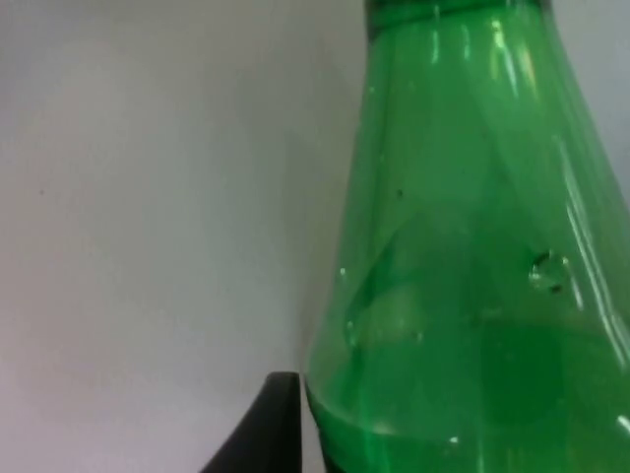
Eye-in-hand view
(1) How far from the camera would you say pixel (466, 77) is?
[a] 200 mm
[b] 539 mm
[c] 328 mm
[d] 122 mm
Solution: d
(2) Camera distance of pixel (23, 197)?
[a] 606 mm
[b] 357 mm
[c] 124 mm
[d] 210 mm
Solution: c
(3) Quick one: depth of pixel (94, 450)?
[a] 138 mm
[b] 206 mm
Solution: a
